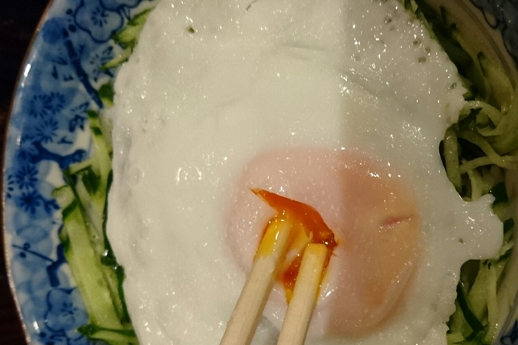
the green cucumber strip near (99,240) actual length (m): 0.04
the egg yolk near (332,220)_width (m): 0.04
distance from the green cucumber strip near (99,240) to the egg yolk near (332,220) (m): 0.06
